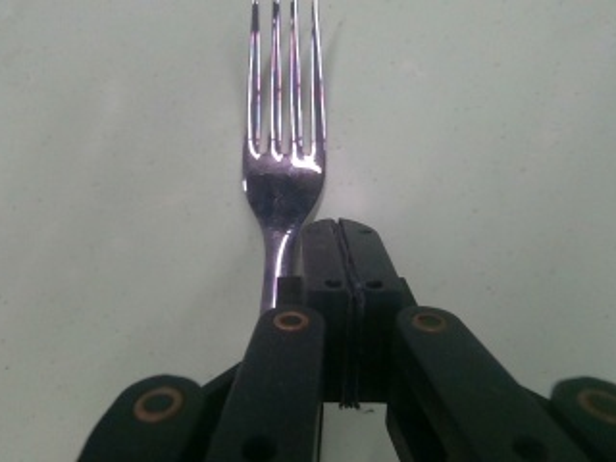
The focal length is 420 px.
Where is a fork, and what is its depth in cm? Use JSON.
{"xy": [282, 170], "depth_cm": 12.3}
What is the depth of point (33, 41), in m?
0.135
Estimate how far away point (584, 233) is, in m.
0.118
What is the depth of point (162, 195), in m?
0.122
